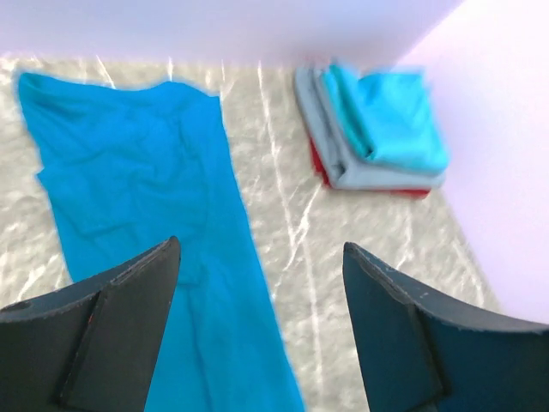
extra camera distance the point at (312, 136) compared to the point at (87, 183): 18 centimeters
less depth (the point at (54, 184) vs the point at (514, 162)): the point at (54, 184)
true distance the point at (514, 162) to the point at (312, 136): 37 centimeters
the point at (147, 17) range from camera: 39 centimeters
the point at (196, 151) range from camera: 42 centimeters
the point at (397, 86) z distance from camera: 57 centimeters
